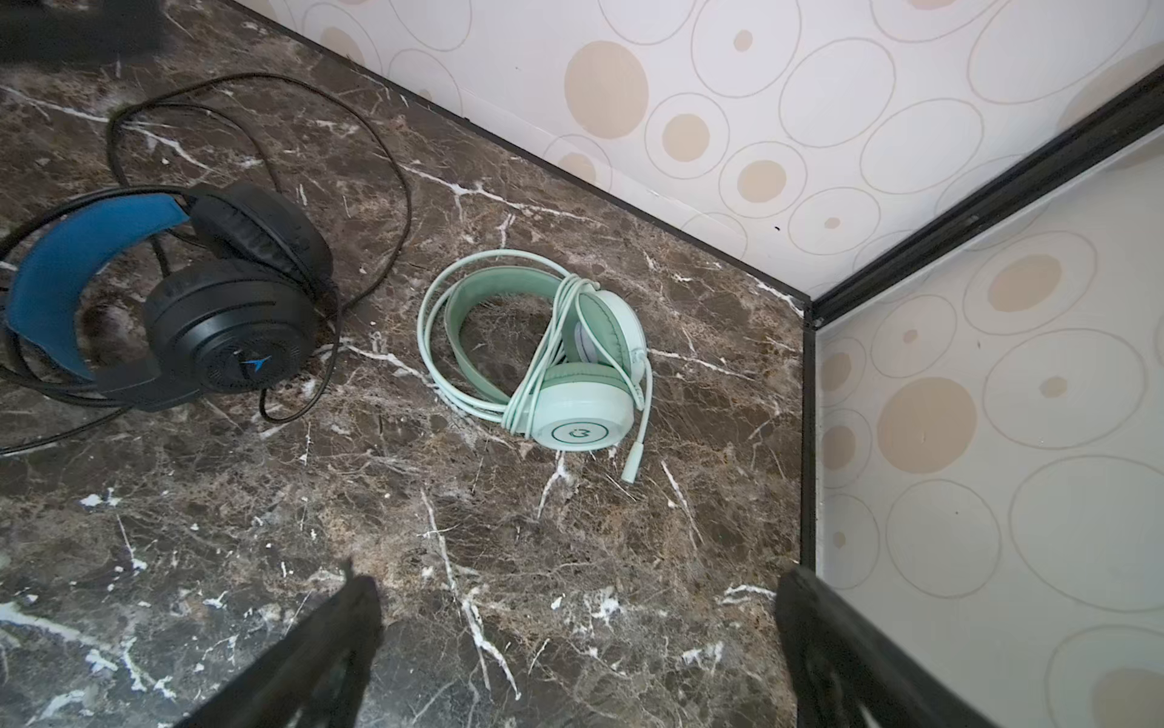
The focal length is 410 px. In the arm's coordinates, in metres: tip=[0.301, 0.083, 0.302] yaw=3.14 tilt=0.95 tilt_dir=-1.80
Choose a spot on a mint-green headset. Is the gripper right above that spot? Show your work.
Mint-green headset: at (582, 416)
Where the gripper would land: (477, 578)
Offset right in the image ≈ 0.066 m
Offset up in the image ≈ 0.110 m
Image right, in the arm's axes = (cos(yaw), sin(yaw)) = (cos(3.14), sin(3.14)) = (-1.000, 0.002)
Image up, in the arm's axes = (-sin(yaw), cos(yaw)) = (-0.002, -1.000)
Move = offset right × image right + offset up × image up = 0.066 × (-1.000, 0.002) + 0.110 × (-0.002, -1.000) = (-0.066, -0.110) m
Target = tip + move = (0.301, 0.083) + (-0.066, -0.110) = (0.235, -0.027) m
Distance to move = √((-0.066)² + (-0.110)²) = 0.128 m
Lined up (within 0.02 m)? 0.128 ≥ 0.02, so no
